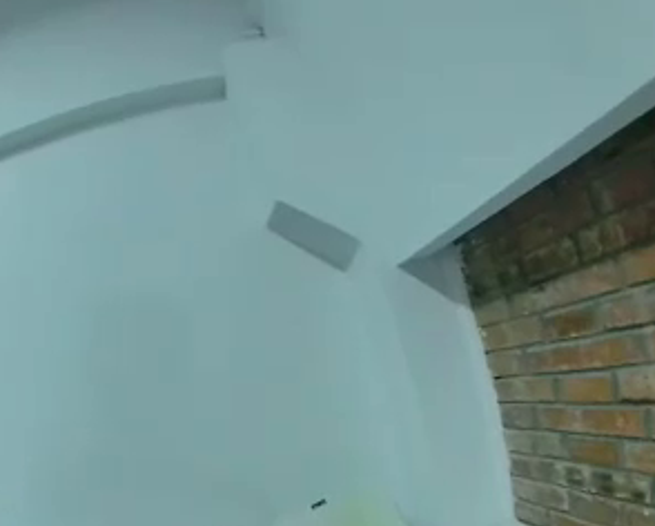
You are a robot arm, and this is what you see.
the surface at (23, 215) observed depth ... 0.73 m
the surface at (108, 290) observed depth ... 0.73 m
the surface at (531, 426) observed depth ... 0.65 m
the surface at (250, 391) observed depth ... 0.75 m
